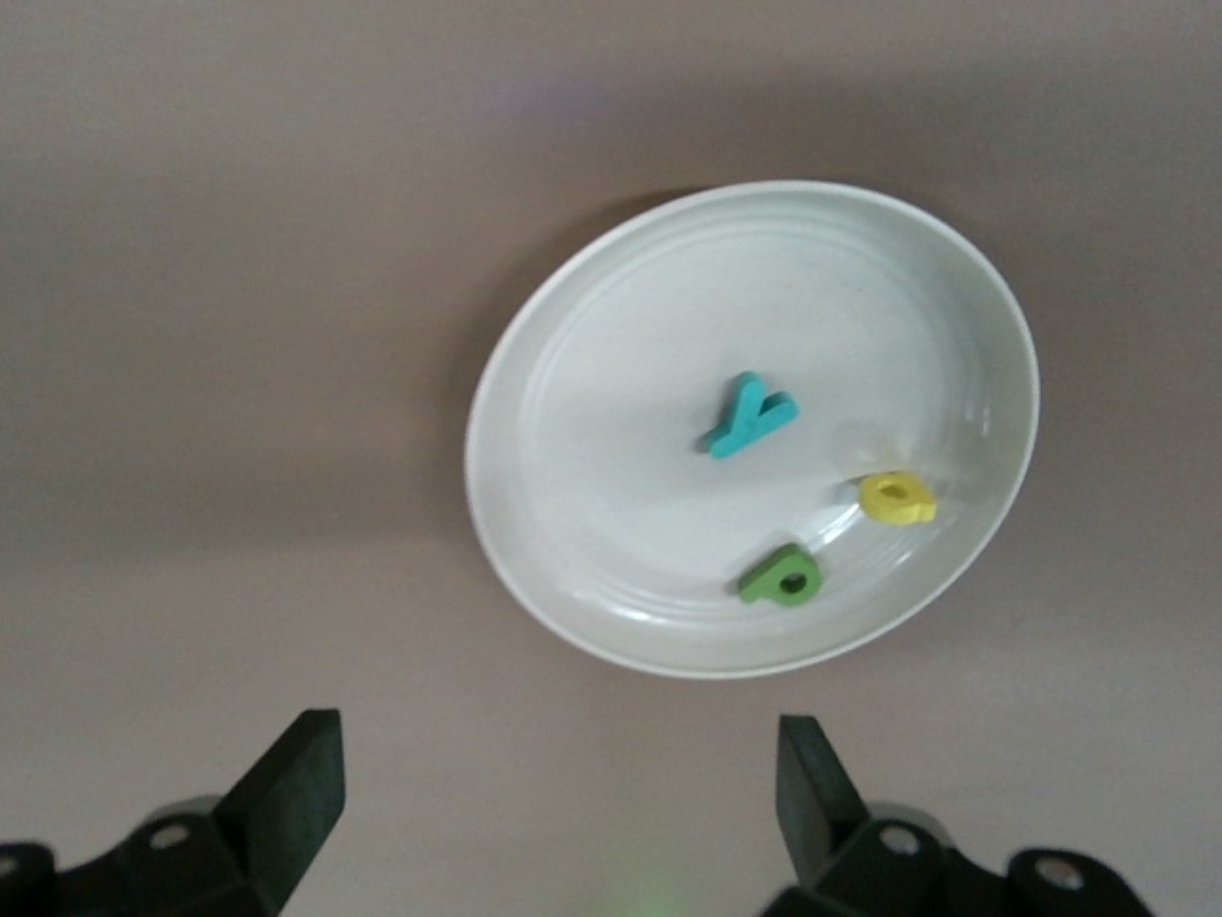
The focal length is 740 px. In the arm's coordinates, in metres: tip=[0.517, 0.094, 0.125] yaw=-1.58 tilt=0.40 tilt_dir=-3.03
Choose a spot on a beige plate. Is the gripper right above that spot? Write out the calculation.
Beige plate: at (631, 440)
Going straight down, the gripper lands at: (564, 461)
Error right in the image ≈ 0.024 m
Error up in the image ≈ 0.006 m
Image right, in the arm's axes = (cos(yaw), sin(yaw)) = (cos(-1.58), sin(-1.58)) = (-0.009, -1.000)
Image up, in the arm's axes = (-sin(yaw), cos(yaw)) = (1.000, -0.009)
Move = error right × image right + error up × image up = 0.024 × (-0.009, -1.000) + 0.006 × (1.000, -0.009) = (0.006, -0.024) m
Target = tip + move = (0.517, 0.094) + (0.006, -0.024) = (0.523, 0.070) m
Distance to move = √(0.006² + (-0.024)²) = 0.025 m
Lined up (within 0.02 m)? 0.025 ≥ 0.02, so no
